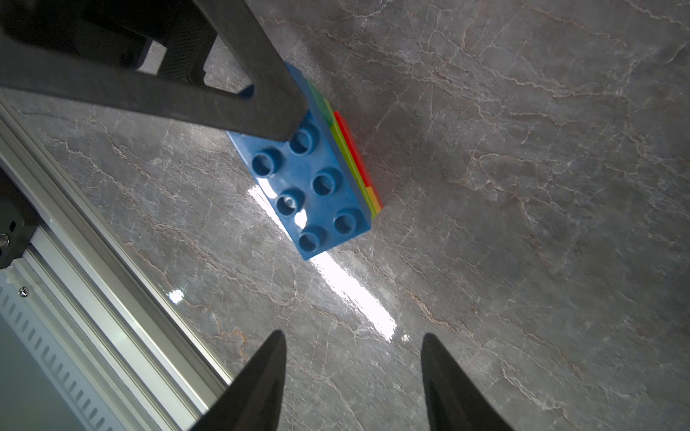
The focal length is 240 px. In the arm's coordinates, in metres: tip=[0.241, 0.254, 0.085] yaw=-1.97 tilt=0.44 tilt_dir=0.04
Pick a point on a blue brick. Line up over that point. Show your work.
Blue brick: at (300, 171)
Going straight down, the gripper lands at: (373, 278)
Offset right in the picture: about -0.019 m
Offset up in the picture: about 0.064 m
Picture right, in the arm's axes = (cos(yaw), sin(yaw)) = (cos(-1.97), sin(-1.97)) = (-0.389, -0.921)
Picture up, in the arm's axes = (-sin(yaw), cos(yaw)) = (0.921, -0.389)
Move = offset right * picture right + offset up * picture up = -0.019 * (-0.389, -0.921) + 0.064 * (0.921, -0.389) = (0.066, -0.007) m
Goal = tip + move = (0.241, 0.254) + (0.066, -0.007) = (0.307, 0.247) m
Length of the move = sqrt(0.066^2 + (-0.007)^2) = 0.066 m
Lined up before moving (within 0.02 m)? 0.066 >= 0.02, so no
